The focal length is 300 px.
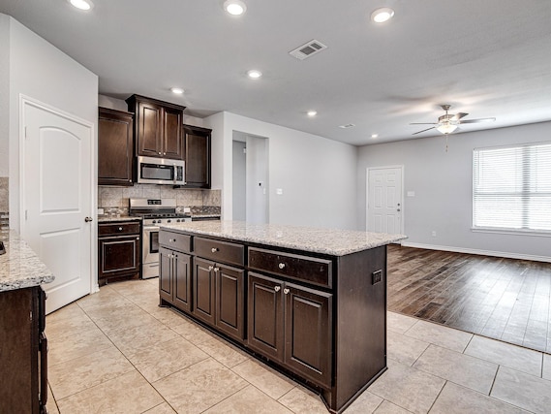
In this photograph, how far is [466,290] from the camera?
3811mm

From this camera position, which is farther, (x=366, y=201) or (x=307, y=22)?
(x=366, y=201)

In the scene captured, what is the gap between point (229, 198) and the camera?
511 centimetres

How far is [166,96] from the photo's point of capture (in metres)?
4.34

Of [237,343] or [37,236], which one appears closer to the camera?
[237,343]

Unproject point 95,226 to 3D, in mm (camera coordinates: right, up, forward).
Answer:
(-2219, -240, 3673)

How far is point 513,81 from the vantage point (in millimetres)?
3675

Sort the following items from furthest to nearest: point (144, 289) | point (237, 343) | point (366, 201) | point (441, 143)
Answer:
point (366, 201) → point (441, 143) → point (144, 289) → point (237, 343)

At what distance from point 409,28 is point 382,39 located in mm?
241

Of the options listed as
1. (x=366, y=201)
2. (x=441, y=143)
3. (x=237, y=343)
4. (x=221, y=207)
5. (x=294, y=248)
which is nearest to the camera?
(x=294, y=248)

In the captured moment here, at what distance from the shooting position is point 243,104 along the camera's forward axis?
467 cm

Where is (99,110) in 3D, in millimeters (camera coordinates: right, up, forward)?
(-2306, 1267, 3901)

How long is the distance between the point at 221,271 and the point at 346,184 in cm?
608

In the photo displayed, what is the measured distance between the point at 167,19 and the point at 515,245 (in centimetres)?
707

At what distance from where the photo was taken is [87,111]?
11.6 ft

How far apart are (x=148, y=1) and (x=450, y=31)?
2550 millimetres

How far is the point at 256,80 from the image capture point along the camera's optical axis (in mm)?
3771

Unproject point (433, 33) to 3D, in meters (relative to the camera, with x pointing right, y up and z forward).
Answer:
(1.42, 1.56, 2.64)

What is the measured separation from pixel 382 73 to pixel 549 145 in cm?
445

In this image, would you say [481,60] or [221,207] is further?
[221,207]

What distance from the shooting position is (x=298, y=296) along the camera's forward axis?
177 cm

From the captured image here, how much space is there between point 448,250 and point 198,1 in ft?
22.5

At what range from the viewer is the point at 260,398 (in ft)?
5.70
